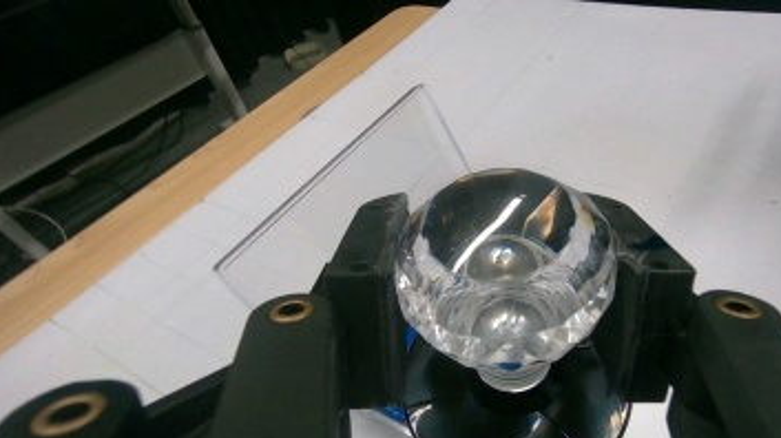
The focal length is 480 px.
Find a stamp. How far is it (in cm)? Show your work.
Location: (505, 284)
Opposite edges: (404, 313), (629, 371)
Apparent size = √((629 − 404)² + (371 − 313)²) = 232 px
True size ≈ 4.4 cm
Depth = focal length × true size / apparent size = 480 × 4.4 / 232 = 9.1 cm
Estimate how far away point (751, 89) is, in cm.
36.3
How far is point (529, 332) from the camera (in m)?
0.08
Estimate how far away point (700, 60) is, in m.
0.40
